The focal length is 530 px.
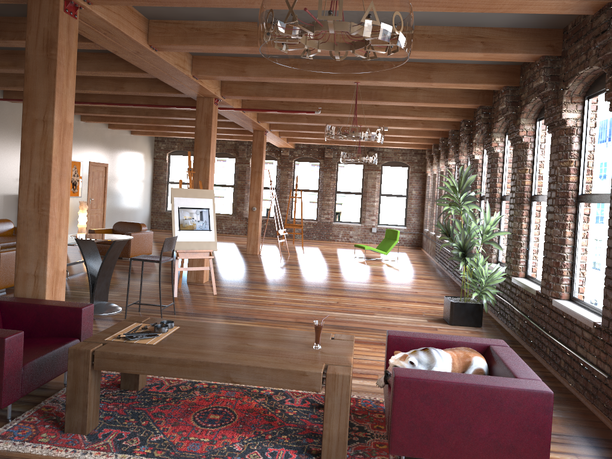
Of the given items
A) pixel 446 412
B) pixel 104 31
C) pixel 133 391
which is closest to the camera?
pixel 446 412

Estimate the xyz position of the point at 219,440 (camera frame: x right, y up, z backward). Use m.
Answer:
(-0.54, -1.47, -3.31)

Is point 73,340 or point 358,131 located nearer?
point 73,340

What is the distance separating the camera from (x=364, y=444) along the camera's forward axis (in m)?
3.37

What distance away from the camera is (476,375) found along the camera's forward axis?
306 centimetres

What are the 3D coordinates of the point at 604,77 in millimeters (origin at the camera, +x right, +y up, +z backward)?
(2680, 1140, -4753)

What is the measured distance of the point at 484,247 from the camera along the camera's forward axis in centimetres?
832

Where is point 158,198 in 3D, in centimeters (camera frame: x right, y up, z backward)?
(-514, 24, -1847)

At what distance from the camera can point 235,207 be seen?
59.8 feet

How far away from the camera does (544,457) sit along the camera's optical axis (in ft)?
9.43

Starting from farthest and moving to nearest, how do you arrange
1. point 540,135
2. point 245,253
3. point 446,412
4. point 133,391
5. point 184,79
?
1. point 245,253
2. point 184,79
3. point 540,135
4. point 133,391
5. point 446,412

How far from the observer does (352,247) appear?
16.5m

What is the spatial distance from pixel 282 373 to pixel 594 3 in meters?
3.47

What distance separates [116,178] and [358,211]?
7.77 m

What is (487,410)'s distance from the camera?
9.53 feet

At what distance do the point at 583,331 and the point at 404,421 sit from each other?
7.81ft

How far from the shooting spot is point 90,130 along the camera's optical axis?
46.5ft

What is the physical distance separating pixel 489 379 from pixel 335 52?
2.03 meters

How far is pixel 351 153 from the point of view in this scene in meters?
11.1

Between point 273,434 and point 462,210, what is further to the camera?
point 462,210

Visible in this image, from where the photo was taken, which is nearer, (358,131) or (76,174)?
(358,131)

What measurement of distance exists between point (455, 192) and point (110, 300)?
4783 mm

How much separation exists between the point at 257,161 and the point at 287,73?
20.1 feet
